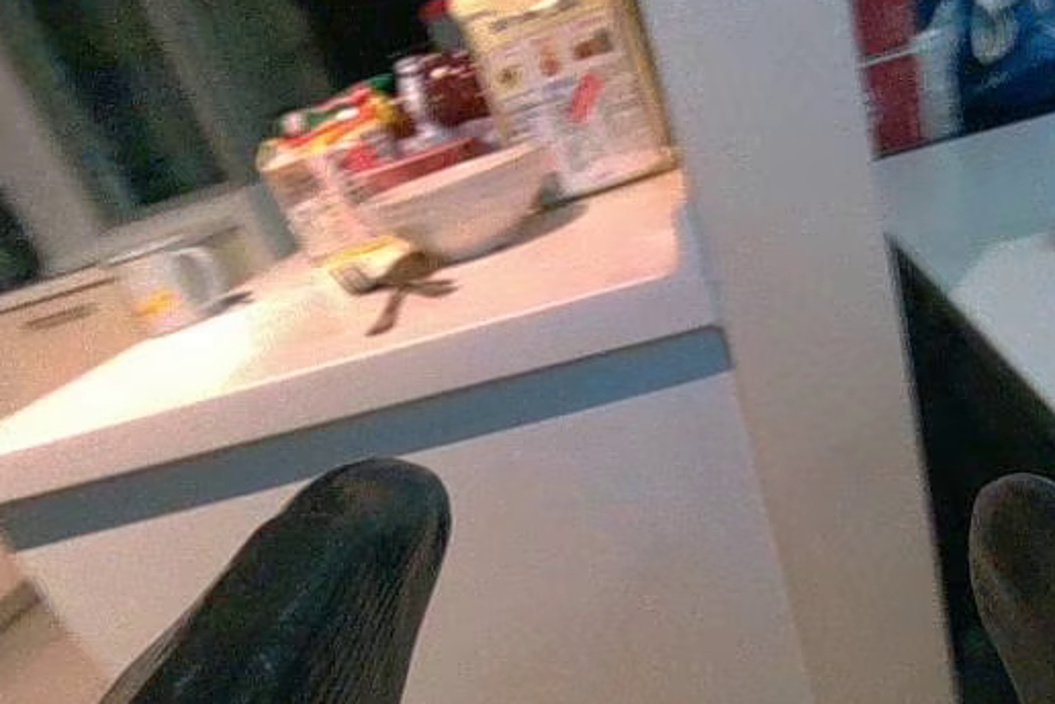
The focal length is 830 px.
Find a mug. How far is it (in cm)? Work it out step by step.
Pixel: (172, 279)
Edges: (129, 302), (217, 258)
Span in pixels = √((217 - 129)² + (302 - 258)²) = 98 px
Actual span ≈ 8.8 cm
Distance from the camera = focal length · actual span / span in pixels = 830 · 8.8 / 98 = 74.5 cm
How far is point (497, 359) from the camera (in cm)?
46.9
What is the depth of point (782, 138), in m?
0.402
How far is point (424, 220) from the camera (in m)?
0.626
